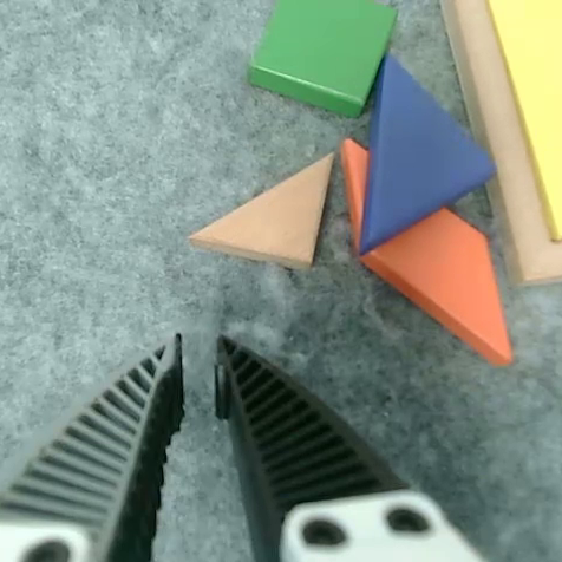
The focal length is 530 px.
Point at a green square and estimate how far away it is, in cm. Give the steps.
Pixel: (325, 50)
Edge pixels: (266, 26), (379, 65)
Size in the image = sqrt((379 - 266)^2 + (65 - 26)^2) = 120 px
Real size ≈ 3.5 cm
Distance from the camera = focal length * real size / size in the image = 530 * 3.5 / 120 = 15.5 cm
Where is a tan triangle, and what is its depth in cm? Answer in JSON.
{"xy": [272, 223], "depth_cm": 14.7}
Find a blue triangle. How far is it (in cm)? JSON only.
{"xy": [413, 155], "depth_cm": 14.4}
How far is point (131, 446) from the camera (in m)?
0.093
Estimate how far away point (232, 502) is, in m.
0.141
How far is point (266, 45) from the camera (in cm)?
15.8
